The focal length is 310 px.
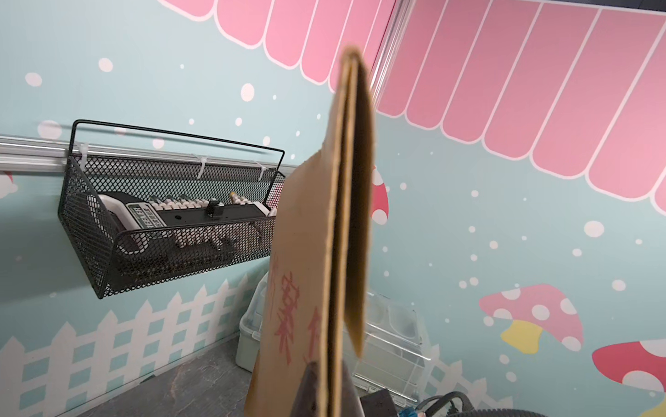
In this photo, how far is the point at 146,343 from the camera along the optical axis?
60.9cm

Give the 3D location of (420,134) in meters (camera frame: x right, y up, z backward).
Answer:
(0.231, 0.184, -0.826)

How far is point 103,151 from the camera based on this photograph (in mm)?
388

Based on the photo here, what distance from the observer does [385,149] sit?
0.881 metres

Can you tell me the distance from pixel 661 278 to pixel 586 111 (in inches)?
12.82

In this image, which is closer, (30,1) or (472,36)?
(30,1)

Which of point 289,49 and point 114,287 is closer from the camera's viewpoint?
point 114,287

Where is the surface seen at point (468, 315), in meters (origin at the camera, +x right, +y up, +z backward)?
(0.333, -0.247, -0.772)

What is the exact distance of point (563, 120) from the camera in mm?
658

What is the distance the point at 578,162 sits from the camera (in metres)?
0.646

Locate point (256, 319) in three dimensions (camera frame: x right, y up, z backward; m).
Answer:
(-0.168, -0.228, -0.677)

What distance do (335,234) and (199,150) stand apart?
0.529 meters

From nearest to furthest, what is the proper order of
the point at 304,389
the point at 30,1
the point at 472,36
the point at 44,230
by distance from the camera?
the point at 304,389, the point at 30,1, the point at 44,230, the point at 472,36

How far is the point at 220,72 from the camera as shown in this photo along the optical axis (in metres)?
0.522

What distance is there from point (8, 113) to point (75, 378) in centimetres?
41.9

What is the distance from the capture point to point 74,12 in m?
0.345

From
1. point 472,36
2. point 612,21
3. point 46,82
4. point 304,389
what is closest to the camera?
point 304,389

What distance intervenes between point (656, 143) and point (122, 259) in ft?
2.875

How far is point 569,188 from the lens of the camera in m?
0.656

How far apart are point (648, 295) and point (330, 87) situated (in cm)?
76.6

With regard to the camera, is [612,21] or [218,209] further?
[612,21]

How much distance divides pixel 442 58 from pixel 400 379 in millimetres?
722

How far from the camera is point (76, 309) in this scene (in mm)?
475
